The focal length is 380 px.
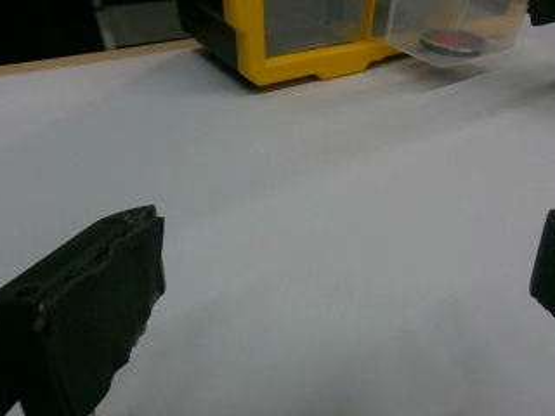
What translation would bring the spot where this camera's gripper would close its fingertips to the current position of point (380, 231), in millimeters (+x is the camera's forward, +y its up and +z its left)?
(84, -5, -35)

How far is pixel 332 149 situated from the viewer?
0.848ft

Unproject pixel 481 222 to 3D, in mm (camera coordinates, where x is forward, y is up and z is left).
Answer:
(198, -8, -113)

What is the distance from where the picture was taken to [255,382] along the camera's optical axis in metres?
0.14

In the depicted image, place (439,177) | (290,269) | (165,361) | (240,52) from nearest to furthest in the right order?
(165,361), (290,269), (439,177), (240,52)

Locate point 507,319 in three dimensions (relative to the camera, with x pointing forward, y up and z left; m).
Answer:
(0.152, -0.048, -0.099)

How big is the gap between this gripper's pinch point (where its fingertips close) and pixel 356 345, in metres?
0.06

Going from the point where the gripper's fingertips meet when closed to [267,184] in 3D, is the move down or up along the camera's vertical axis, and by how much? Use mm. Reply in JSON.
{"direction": "up", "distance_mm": 22}

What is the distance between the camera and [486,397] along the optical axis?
0.13 meters

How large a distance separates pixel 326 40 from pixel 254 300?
10.63 inches

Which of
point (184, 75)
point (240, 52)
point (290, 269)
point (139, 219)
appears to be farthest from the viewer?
point (184, 75)

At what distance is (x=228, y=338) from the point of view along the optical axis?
15.1cm

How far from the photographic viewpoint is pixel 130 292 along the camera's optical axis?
0.259ft

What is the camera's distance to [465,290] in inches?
6.50

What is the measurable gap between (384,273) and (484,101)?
233 millimetres

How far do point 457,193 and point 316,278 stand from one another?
0.359 feet

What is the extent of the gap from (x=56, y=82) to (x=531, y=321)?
15.42 inches

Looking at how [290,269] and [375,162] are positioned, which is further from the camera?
[375,162]

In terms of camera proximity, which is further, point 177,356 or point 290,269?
point 290,269

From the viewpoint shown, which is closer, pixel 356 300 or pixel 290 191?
pixel 356 300

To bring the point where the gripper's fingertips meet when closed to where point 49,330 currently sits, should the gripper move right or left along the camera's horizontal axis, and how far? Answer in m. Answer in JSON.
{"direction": "left", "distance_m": 0.054}

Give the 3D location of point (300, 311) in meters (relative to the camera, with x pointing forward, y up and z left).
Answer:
(0.160, -0.044, -0.010)

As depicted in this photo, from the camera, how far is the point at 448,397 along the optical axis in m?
0.13

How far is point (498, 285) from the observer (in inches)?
6.56

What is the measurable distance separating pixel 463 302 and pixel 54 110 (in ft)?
1.04

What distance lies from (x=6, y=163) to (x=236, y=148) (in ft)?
0.47

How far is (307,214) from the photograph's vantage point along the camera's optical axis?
20.7cm
